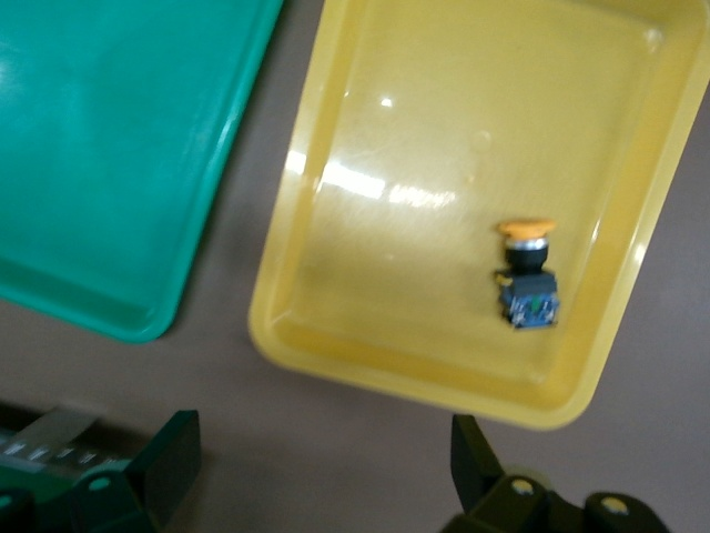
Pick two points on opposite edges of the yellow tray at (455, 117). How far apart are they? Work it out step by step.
True span ≈ 26.3 cm
Edge pixels: (294, 134), (654, 223)
Span in the image = √((654 - 294)² + (223 - 134)²) = 371 px
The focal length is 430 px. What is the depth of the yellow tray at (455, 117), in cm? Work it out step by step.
Distance = focal length × true span / span in the image = 430 × 26.3 / 371 = 30.5 cm
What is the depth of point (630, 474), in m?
0.363
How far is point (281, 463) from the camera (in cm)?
35.4
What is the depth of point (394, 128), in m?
0.318
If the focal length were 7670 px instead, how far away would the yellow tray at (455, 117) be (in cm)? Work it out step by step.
Distance = focal length × true span / span in the image = 7670 × 26.3 / 371 = 543.7 cm
